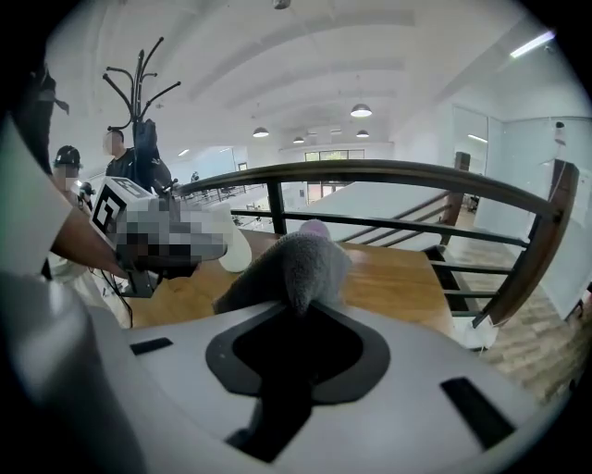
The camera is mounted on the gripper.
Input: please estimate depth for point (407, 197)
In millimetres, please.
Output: It's 1614 mm away.
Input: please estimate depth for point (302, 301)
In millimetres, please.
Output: It's 88 mm away.
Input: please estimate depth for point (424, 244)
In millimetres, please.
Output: It's 1700 mm away.
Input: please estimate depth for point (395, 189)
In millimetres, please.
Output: It's 1661 mm away.
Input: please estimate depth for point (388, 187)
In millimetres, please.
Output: It's 1699 mm away.
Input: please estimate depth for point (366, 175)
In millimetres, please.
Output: It's 449 mm away.
